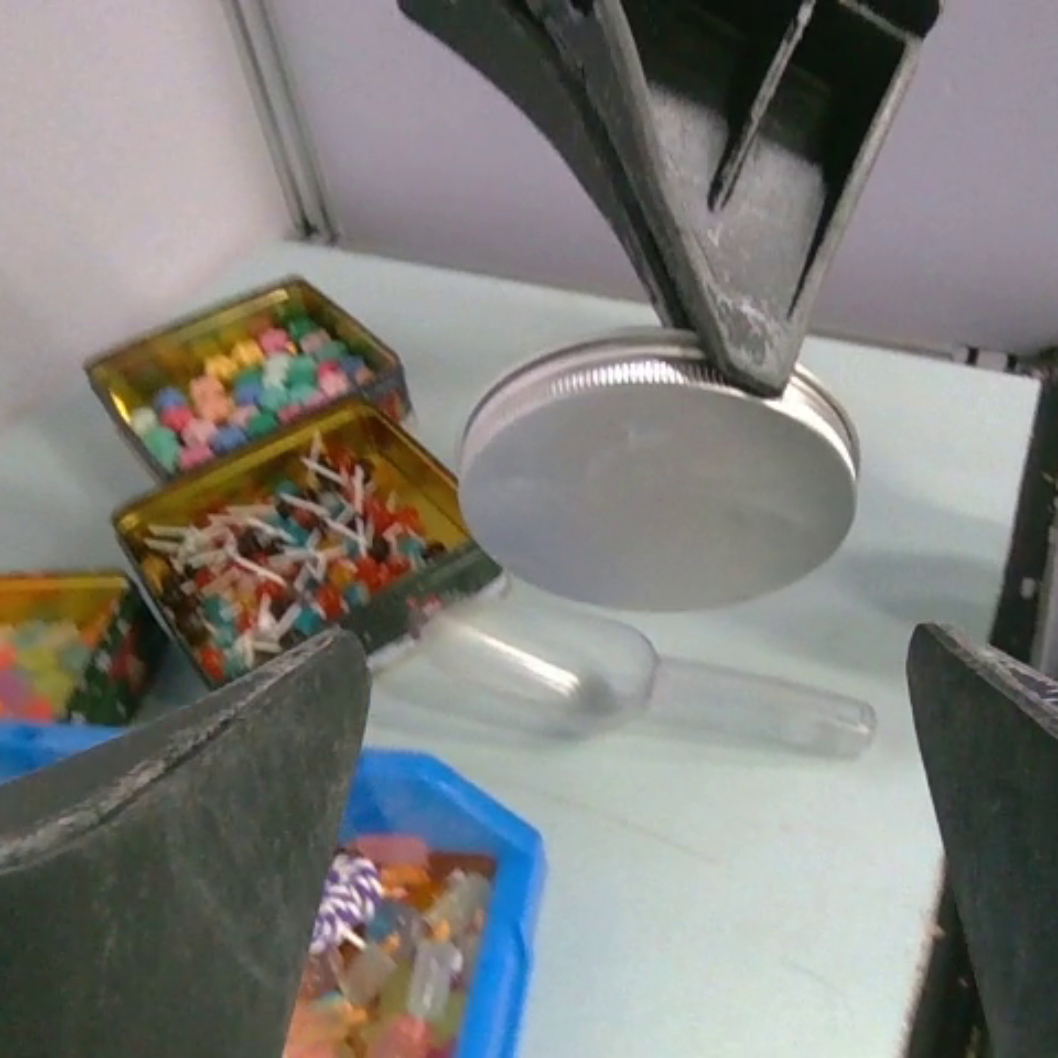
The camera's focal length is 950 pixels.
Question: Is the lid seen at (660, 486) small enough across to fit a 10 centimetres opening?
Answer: Yes.

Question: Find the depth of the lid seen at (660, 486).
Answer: 18.5 centimetres.

